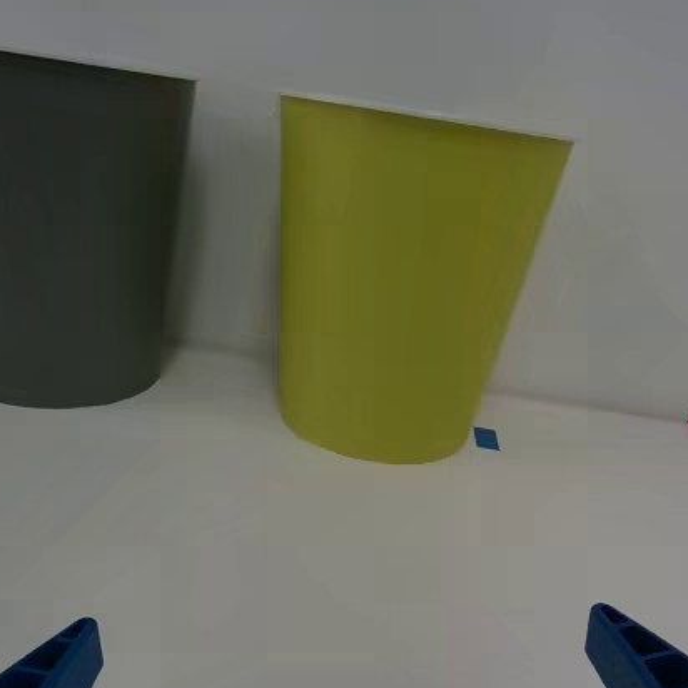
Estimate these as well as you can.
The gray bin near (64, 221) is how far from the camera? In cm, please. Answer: 41 cm, roughly.
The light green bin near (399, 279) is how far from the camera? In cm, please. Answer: 40 cm, roughly.
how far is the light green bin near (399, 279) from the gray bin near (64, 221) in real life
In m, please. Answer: Around 0.22 m.
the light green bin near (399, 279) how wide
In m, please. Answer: It's about 0.16 m across.
